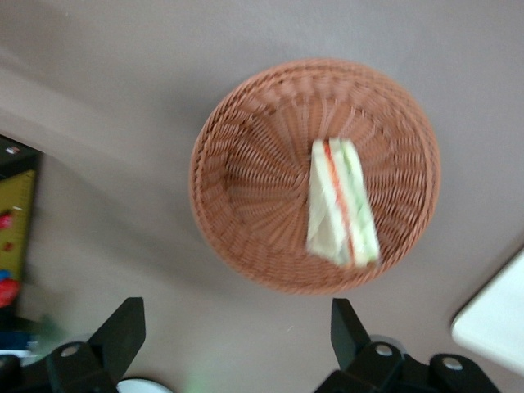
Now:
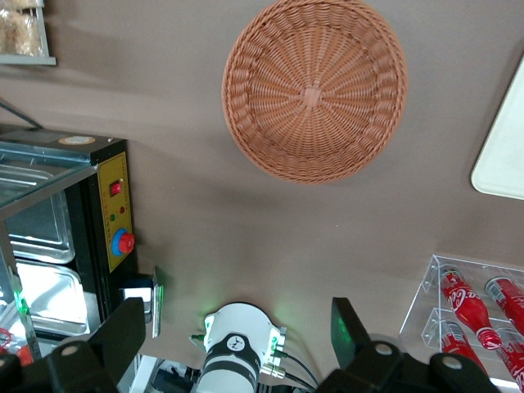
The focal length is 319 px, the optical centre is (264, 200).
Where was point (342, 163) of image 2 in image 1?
[320, 277]
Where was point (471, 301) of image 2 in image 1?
out of view
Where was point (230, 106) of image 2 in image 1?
[201, 168]
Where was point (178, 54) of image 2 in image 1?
[147, 68]
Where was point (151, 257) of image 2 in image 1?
[42, 302]
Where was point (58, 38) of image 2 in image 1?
out of view
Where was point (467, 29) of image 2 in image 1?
[510, 170]
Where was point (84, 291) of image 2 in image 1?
out of view
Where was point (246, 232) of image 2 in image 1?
[176, 307]
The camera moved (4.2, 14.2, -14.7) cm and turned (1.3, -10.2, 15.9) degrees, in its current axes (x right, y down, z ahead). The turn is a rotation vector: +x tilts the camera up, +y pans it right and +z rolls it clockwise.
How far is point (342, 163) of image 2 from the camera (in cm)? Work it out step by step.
Same point in image 1: (320, 277)
Lens distortion: small
Without the rotation = (320, 277) rotated by (-1.3, 10.2, -15.9) degrees = (403, 261)
Disparity in y = 261 - 163 = 98 px
Pixels from centre = 261 - 200 = 61 px
Depth = (focal length × move down - pixels from centre × move ahead) / disparity = (319 × 14.2 - 61 × (-14.7)) / 98 = (4529.8 - (-896.7)) / 98 = 5426.5 / 98 = 55.4 cm
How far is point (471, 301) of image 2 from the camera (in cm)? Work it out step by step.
Same point in image 1: out of view, so can't triangulate
Depth ≈ 55.0 cm
